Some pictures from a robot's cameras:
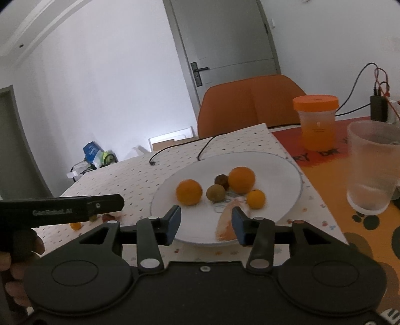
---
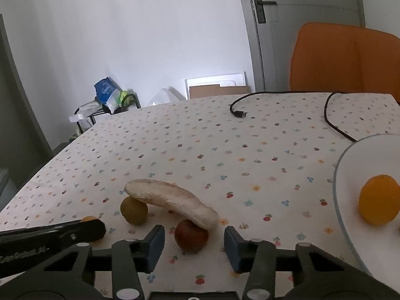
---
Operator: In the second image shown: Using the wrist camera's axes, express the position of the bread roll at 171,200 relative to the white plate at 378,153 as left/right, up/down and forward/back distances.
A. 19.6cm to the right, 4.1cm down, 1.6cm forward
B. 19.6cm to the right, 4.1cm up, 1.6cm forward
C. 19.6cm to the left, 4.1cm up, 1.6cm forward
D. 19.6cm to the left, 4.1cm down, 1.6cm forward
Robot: D. 19.6cm to the left, 4.1cm down, 1.6cm forward
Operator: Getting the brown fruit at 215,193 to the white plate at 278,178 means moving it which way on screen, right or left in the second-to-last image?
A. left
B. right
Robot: B. right
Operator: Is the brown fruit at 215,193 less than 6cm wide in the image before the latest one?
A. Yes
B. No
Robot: A. Yes
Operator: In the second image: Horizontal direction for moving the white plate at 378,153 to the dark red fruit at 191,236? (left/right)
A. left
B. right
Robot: A. left
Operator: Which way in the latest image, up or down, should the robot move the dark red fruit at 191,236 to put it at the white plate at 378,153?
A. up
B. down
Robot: A. up
